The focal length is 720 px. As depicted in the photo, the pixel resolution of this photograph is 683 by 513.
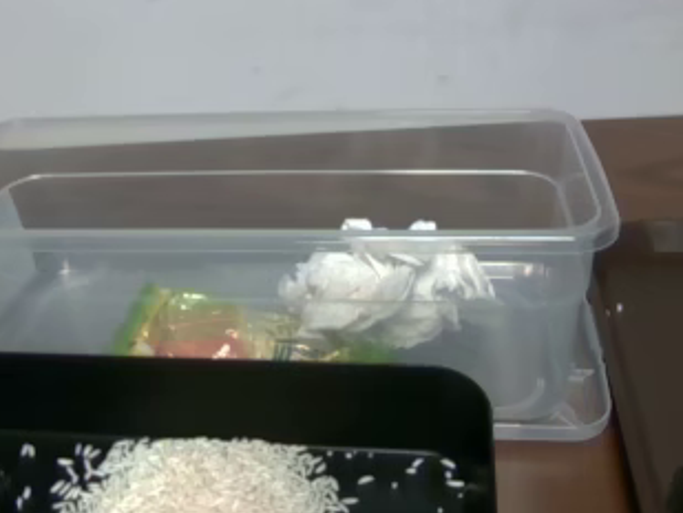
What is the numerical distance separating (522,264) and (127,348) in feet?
0.599

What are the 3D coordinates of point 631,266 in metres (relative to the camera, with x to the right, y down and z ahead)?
(0.168, 0.006, 0.415)

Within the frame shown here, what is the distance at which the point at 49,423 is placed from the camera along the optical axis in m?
0.336

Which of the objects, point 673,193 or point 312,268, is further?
point 673,193

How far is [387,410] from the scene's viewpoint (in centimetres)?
30.5

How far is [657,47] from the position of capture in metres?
0.565

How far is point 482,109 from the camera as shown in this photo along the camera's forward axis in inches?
23.72

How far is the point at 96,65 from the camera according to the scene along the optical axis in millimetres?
609

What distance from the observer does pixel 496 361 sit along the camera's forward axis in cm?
30.0

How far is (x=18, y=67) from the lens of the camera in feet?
2.016

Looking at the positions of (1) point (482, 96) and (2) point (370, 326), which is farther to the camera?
(1) point (482, 96)

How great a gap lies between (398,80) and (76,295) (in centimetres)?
36.1

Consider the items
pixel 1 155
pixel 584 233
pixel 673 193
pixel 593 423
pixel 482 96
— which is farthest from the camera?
pixel 482 96

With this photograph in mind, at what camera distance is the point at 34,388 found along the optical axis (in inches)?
12.97

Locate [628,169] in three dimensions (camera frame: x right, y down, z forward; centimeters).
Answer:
(20.9, -6.4, 52.1)

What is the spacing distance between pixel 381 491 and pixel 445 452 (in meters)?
0.033

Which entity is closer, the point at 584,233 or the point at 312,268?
the point at 584,233

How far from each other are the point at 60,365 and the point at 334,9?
0.369 m

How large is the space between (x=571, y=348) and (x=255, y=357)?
0.136 metres

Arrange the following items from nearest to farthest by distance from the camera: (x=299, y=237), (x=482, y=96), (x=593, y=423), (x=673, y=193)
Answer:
1. (x=299, y=237)
2. (x=593, y=423)
3. (x=673, y=193)
4. (x=482, y=96)

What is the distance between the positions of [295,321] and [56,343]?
0.383ft

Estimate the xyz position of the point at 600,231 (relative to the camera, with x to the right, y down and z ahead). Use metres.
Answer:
(0.093, -0.009, 0.259)

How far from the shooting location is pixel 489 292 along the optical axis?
0.925ft
